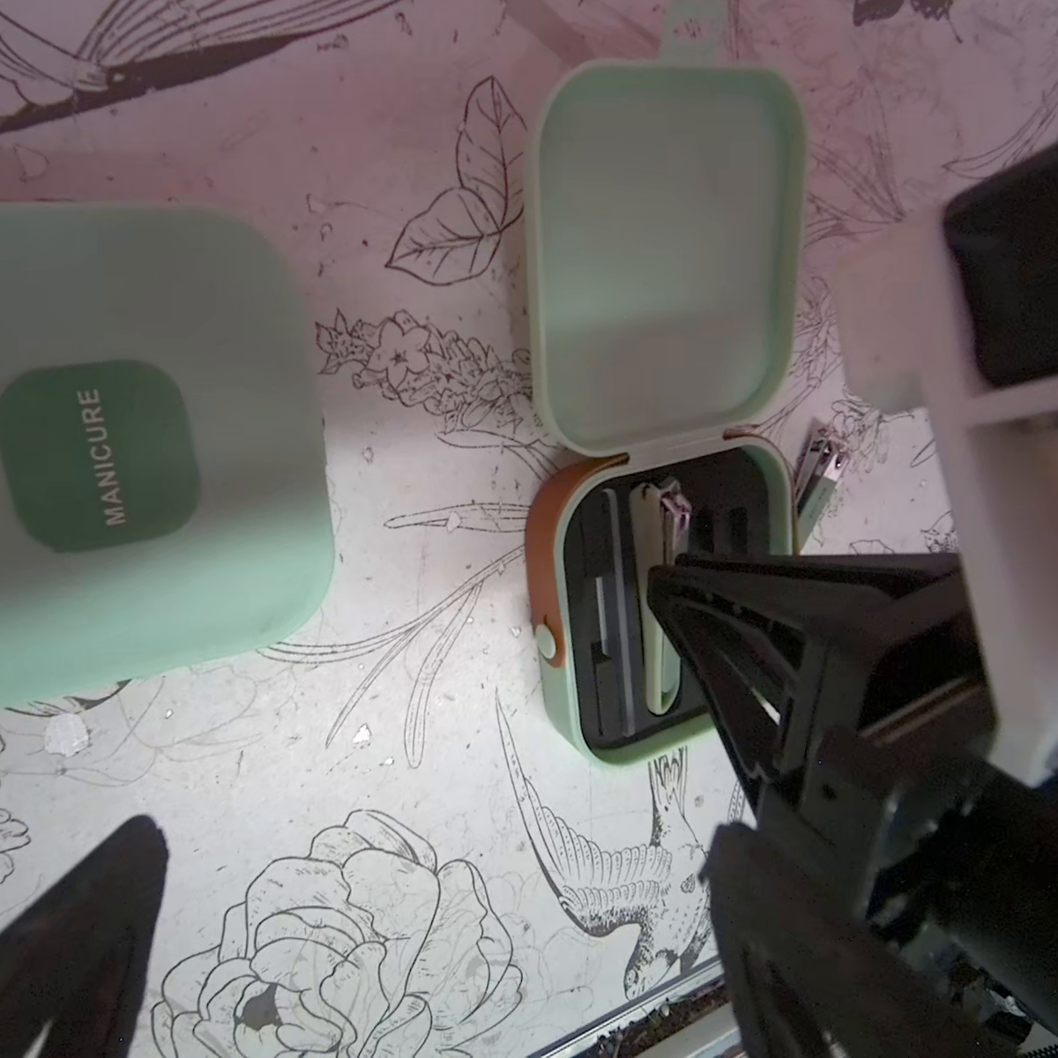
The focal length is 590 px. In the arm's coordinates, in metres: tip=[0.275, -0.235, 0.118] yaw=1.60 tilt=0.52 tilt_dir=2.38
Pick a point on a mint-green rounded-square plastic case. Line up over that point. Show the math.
Mint-green rounded-square plastic case: pixel (49, 365)
Where the gripper would land: (319, 649)
Error right in the image ≈ -0.065 m
Error up in the image ≈ 0.079 m
Image right, in the arm's axes = (cos(yaw), sin(yaw)) = (cos(1.60), sin(1.60)) = (-0.029, 1.000)
Image up, in the arm's axes = (-sin(yaw), cos(yaw)) = (-1.000, -0.029)
Move = error right × image right + error up × image up = -0.065 × (-0.029, 1.000) + 0.079 × (-1.000, -0.029) = (-0.077, -0.067) m
Target = tip + move = (0.275, -0.235) + (-0.077, -0.067) = (0.198, -0.302) m
Length of the move = √((-0.077)² + (-0.067)²) = 0.102 m
Lined up already (within 0.02 m)? 0.102 ≥ 0.02, so no
